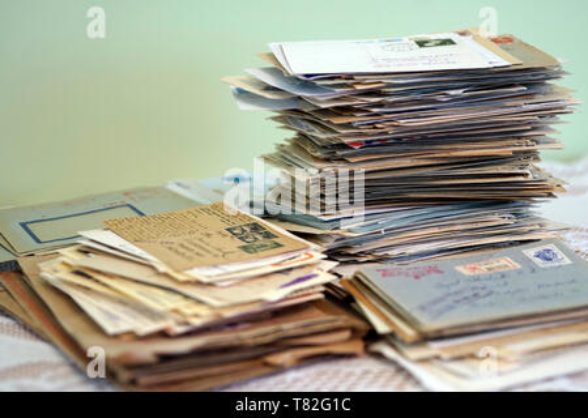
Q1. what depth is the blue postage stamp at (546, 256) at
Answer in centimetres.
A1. 62.5 cm

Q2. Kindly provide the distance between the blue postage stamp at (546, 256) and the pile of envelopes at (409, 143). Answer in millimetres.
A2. 106 mm

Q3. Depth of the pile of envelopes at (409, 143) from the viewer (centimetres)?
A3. 66.5 cm

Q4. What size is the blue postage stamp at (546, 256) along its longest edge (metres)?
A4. 0.026 m

